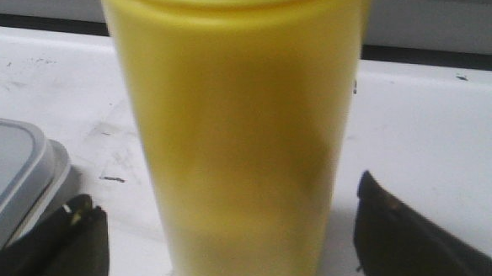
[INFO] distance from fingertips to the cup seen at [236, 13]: 6.3 centimetres.
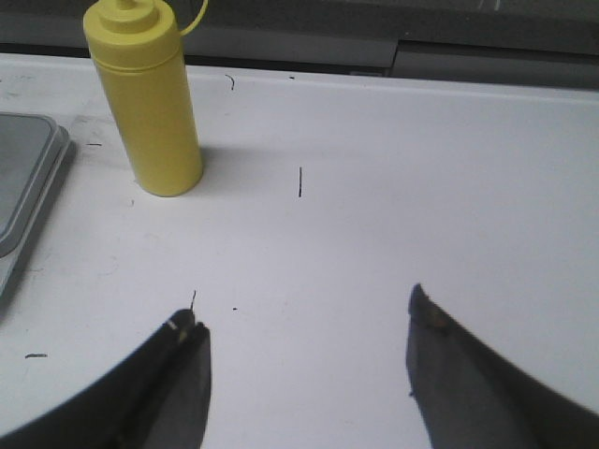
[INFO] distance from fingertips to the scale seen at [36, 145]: 38.5 centimetres.
